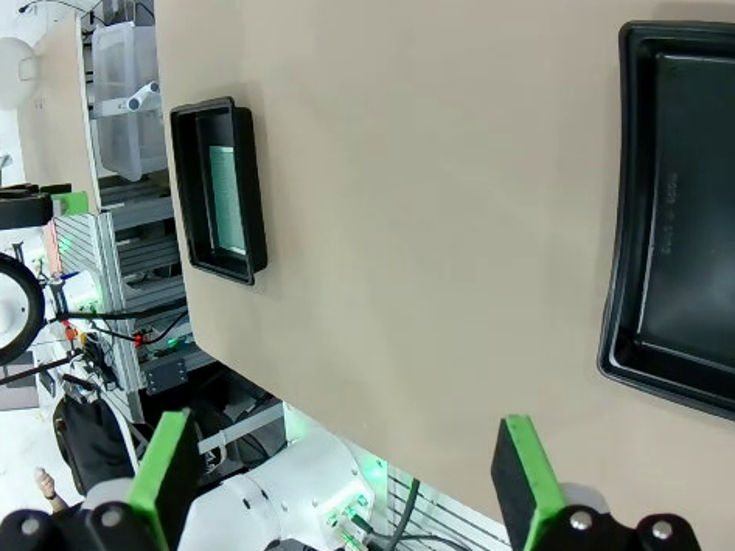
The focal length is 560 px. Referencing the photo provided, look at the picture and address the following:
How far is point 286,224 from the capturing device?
0.53 metres

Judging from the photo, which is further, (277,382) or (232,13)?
(277,382)

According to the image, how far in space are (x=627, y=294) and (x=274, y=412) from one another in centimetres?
201.5

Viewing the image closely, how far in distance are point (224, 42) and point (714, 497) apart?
1.923 ft

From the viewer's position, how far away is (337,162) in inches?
17.94

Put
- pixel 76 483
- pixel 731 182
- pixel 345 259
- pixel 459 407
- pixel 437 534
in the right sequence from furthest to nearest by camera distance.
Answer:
pixel 76 483 > pixel 437 534 > pixel 345 259 > pixel 459 407 > pixel 731 182

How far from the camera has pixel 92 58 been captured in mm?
1733

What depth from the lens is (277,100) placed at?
1.618 ft

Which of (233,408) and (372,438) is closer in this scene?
(372,438)

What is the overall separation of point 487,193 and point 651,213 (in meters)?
0.12

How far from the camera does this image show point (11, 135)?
2.48 meters

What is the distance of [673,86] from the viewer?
0.25m

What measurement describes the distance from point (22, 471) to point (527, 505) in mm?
3233

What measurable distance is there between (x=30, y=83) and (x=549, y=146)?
1890mm

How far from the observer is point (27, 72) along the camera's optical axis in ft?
5.12

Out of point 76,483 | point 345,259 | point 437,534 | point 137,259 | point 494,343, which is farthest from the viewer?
point 137,259

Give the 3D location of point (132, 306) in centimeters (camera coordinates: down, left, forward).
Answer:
(10.0, 74.3, 165.2)

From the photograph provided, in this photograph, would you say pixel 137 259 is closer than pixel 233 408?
Yes

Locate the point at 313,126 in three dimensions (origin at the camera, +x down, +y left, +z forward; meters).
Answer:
(-0.129, 0.046, 0.467)

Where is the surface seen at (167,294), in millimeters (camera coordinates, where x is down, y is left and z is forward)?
(63, 666, 1764)

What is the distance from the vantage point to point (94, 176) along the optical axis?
1399 mm

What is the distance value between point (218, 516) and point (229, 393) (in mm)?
2094

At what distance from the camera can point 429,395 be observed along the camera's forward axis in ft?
1.47
